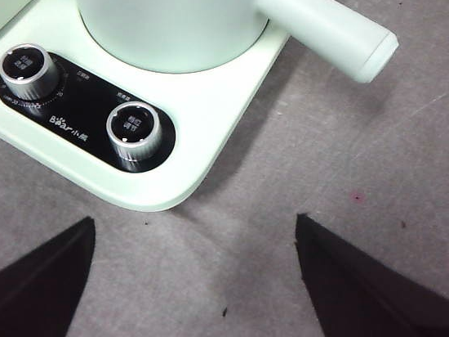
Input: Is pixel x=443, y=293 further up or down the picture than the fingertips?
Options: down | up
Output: down
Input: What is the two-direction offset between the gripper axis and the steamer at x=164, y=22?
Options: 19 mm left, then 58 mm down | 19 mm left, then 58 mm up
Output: 19 mm left, then 58 mm up
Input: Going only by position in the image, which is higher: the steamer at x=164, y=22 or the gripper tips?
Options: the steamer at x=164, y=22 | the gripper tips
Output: the steamer at x=164, y=22
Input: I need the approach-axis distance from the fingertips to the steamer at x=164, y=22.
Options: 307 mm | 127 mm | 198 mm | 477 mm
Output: 127 mm
